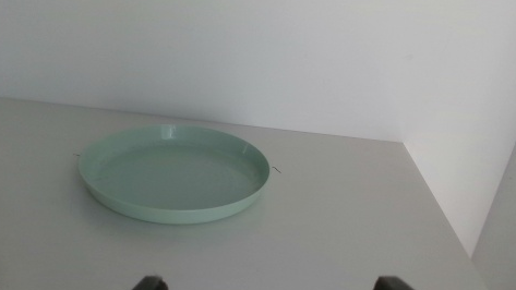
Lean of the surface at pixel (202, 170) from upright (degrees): 89
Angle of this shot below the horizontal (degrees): 24
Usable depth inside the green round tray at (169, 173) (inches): 0.6
